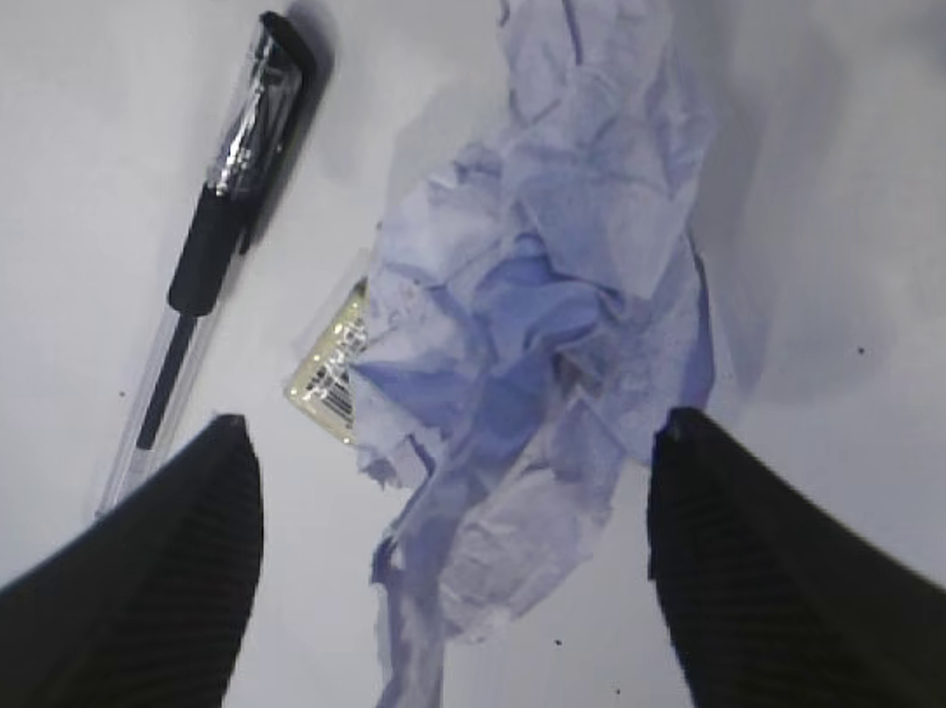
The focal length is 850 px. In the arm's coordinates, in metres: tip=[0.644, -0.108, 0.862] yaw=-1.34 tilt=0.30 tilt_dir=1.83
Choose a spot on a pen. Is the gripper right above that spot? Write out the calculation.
Pen: at (241, 177)
Spot straight below the gripper: (449, 435)
Offset right in the image ≈ -0.059 m
Offset up in the image ≈ 0.014 m
Image right, in the arm's axes = (cos(yaw), sin(yaw)) = (cos(-1.34), sin(-1.34)) = (0.229, -0.973)
Image up, in the arm's axes = (-sin(yaw), cos(yaw)) = (0.973, 0.229)
Move = offset right × image right + offset up × image up = -0.059 × (0.229, -0.973) + 0.014 × (0.973, 0.229) = (0.000, 0.061) m
Target = tip + move = (0.644, -0.108) + (0.000, 0.061) = (0.644, -0.047) m
Distance to move = √(0.000² + 0.061²) = 0.061 m
Lined up (within 0.02 m)? 0.061 ≥ 0.02, so no
